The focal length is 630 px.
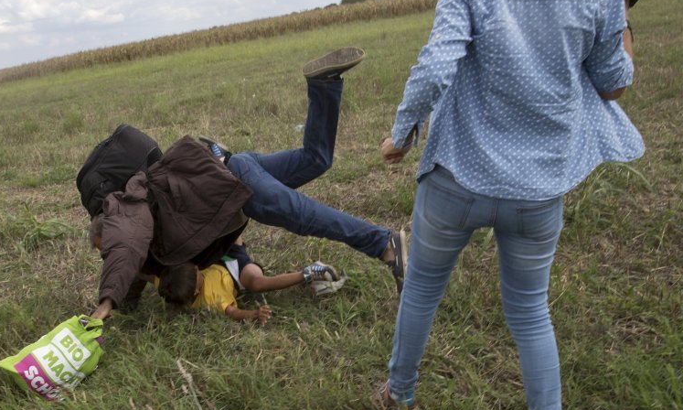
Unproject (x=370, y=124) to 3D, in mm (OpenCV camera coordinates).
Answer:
(338, -942, 7280)

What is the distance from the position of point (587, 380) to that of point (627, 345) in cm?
33

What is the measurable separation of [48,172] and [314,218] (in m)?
4.89

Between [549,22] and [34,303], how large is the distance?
10.8 feet

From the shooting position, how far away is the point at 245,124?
26.5 ft

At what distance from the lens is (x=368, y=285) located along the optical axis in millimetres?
3475

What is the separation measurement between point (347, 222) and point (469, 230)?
1464 millimetres

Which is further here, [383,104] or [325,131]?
[383,104]

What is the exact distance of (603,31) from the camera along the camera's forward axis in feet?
5.84

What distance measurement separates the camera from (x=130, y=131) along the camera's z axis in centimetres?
359

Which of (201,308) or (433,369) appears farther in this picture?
(201,308)

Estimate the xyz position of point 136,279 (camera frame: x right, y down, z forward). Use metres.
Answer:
(-1.10, 0.40, 3.33)

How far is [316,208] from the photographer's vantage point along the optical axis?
11.0 feet

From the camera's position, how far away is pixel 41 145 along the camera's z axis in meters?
8.74

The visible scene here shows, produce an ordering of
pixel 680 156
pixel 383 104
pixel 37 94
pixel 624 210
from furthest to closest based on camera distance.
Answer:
pixel 37 94
pixel 383 104
pixel 680 156
pixel 624 210

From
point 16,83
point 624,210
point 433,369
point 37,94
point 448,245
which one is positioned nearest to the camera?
point 448,245

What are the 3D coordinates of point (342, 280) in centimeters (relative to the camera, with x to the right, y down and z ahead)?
(0, 41, 346)

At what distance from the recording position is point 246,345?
3.04m

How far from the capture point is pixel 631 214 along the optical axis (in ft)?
13.0

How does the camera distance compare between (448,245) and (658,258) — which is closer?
(448,245)

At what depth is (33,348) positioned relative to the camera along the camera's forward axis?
2.79m

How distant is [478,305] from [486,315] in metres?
0.09

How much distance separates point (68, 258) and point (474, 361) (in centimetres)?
303
